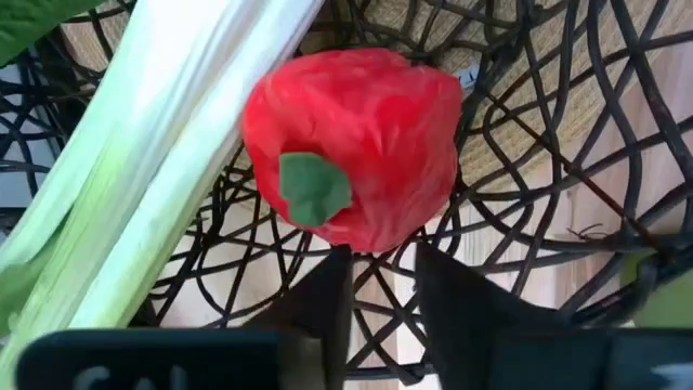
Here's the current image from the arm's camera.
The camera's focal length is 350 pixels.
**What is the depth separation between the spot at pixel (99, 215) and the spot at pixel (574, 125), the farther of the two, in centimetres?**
5.3

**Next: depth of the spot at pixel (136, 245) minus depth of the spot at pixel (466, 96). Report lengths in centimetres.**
-5.1

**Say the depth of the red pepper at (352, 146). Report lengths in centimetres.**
10.7

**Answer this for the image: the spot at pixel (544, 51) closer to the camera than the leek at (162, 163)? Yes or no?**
no

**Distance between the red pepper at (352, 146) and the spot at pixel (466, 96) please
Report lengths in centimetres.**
9.6

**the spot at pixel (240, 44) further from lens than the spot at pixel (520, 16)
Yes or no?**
no

